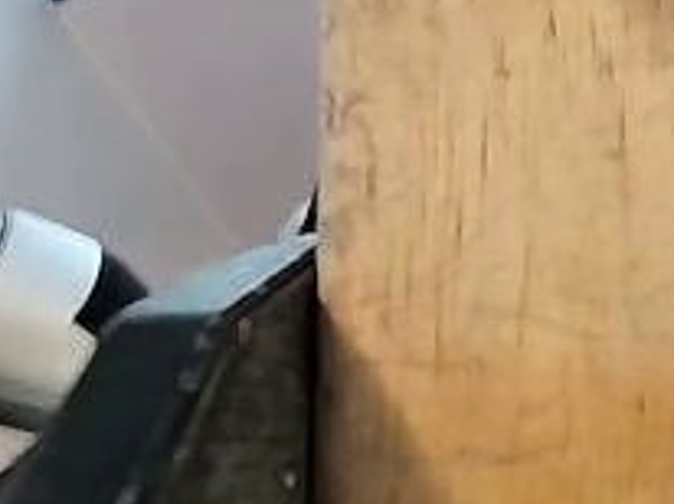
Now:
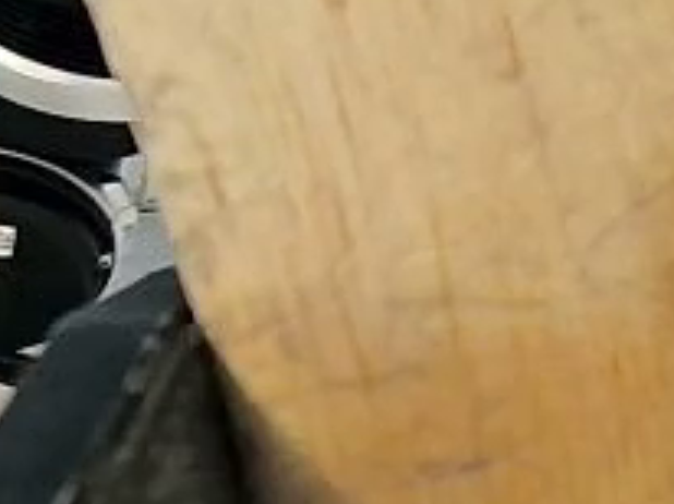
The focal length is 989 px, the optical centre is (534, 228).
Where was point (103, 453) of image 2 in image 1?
on the gripper
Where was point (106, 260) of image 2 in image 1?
hidden
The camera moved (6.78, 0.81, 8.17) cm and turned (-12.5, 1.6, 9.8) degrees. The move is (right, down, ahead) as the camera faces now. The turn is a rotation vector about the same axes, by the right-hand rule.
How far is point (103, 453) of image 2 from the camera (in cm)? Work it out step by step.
Match in image 1: it moves with the camera, so can't triangulate
Depth: about 6.0 cm
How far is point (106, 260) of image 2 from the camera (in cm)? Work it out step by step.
Match in image 1: hidden, so can't triangulate
Depth: about 27.7 cm
